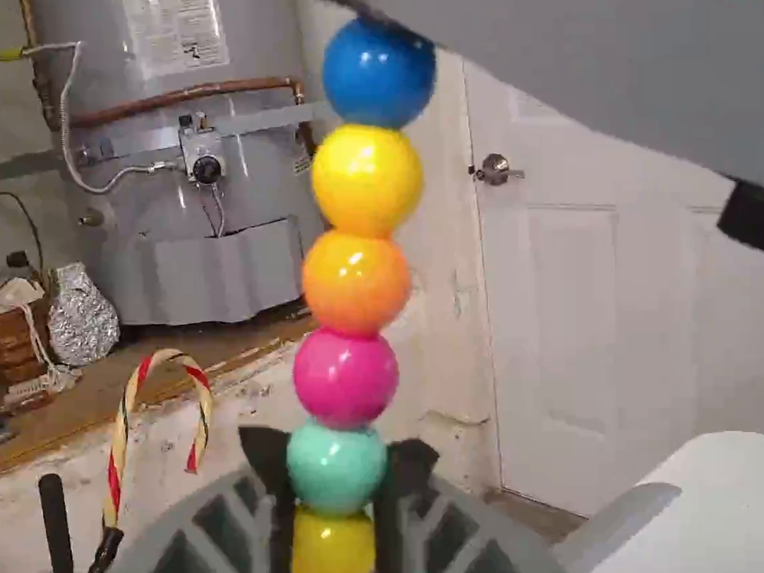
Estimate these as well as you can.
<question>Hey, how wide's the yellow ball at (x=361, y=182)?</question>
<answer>17 mm</answer>
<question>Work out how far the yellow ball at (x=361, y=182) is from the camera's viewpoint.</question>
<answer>94 mm</answer>
